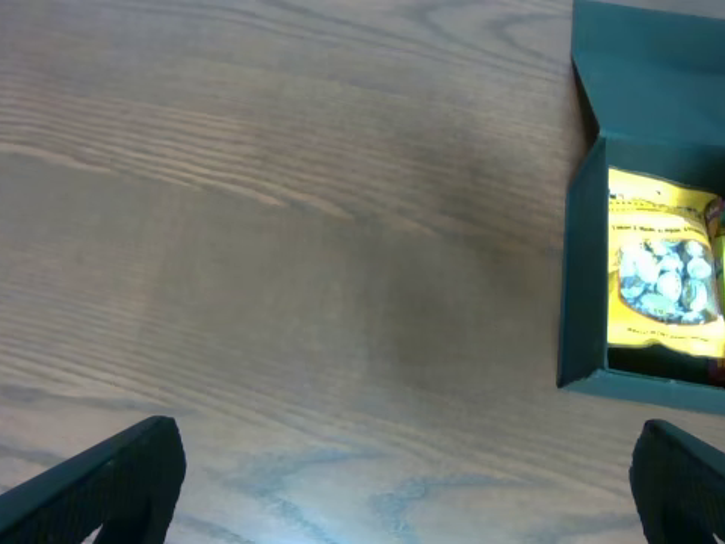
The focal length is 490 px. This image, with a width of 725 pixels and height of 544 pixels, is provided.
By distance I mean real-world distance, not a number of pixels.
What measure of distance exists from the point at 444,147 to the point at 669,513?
0.403m

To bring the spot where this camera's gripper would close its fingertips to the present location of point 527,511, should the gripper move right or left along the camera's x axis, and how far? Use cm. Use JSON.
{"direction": "right", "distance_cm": 11.0}

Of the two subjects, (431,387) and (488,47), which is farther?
(488,47)

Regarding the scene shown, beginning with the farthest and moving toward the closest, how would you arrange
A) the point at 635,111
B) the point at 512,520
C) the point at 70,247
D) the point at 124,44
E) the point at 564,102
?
the point at 124,44 > the point at 564,102 > the point at 70,247 > the point at 635,111 > the point at 512,520

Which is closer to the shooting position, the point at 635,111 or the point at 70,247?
the point at 635,111

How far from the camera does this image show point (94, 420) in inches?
14.88

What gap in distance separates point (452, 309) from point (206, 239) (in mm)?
215

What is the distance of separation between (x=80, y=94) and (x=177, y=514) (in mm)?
391

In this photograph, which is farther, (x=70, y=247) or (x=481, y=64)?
(x=481, y=64)

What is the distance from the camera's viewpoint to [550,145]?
44.5 cm

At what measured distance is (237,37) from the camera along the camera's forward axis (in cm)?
50.8

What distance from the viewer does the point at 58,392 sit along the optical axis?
15.25 inches

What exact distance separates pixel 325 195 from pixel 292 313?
4.31 inches

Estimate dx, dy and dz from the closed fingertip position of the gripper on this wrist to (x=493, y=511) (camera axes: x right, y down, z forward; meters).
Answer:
(0.085, 0.136, 0.244)

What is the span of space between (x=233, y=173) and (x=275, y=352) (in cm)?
16.9

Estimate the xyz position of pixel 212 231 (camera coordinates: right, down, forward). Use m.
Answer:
(-0.126, -0.034, 0.429)

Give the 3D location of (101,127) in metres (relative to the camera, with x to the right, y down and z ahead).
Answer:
(-0.240, -0.134, 0.474)

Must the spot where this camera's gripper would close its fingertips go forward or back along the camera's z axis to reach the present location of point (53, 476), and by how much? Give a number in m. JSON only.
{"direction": "back", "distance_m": 0.023}

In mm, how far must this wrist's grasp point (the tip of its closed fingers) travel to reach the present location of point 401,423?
282

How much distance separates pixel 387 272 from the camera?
16.05 inches

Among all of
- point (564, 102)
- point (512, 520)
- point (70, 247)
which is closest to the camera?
point (512, 520)

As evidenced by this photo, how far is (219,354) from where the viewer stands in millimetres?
391

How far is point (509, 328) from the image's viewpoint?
386mm

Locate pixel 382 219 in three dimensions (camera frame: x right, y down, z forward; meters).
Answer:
(0.019, -0.045, 0.426)

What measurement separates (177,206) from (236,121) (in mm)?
98

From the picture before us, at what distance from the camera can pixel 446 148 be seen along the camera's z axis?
448 mm

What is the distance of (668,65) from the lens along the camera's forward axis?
0.472 metres
